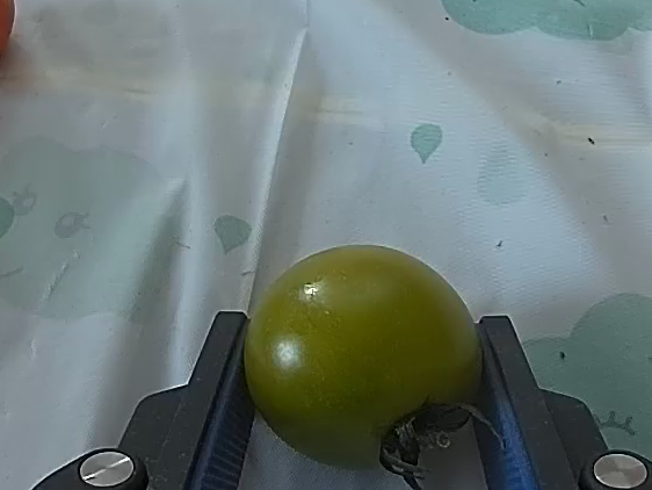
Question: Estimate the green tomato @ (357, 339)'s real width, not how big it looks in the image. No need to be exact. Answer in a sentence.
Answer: Edge to edge, the green tomato @ (357, 339) spans 35 millimeters.

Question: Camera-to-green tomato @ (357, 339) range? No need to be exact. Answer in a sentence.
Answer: The camera sees the green tomato @ (357, 339) at a depth of 97 millimeters.

